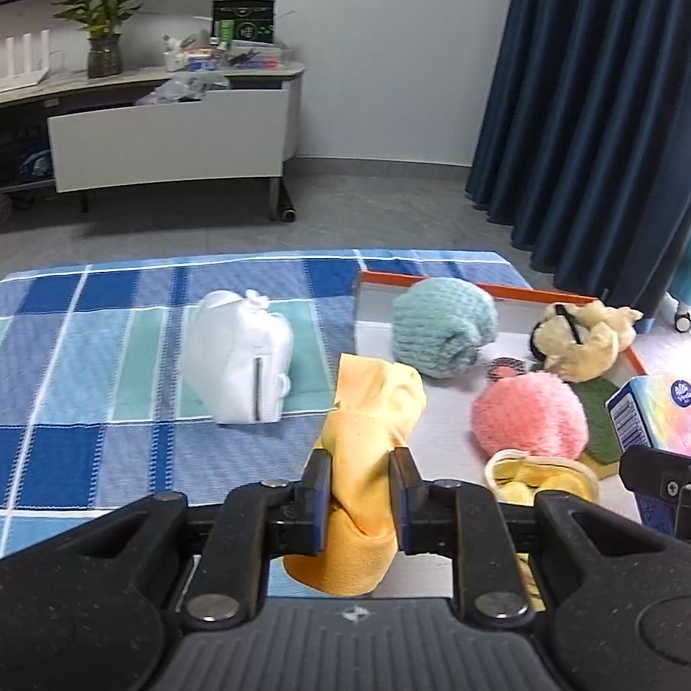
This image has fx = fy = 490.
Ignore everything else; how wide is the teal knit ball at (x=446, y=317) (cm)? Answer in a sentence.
Side to side, the width of the teal knit ball at (x=446, y=317) is about 7.7 cm.
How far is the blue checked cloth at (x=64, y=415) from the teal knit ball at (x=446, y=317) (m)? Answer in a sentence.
Going straight from the blue checked cloth at (x=64, y=415) to the teal knit ball at (x=446, y=317) covers 0.283 m.
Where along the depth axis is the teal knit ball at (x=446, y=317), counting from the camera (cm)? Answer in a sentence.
The camera is separated from the teal knit ball at (x=446, y=317) by 33.9 cm.
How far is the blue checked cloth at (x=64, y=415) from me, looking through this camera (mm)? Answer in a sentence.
The blue checked cloth at (x=64, y=415) lies at roughly 303 mm from the camera.
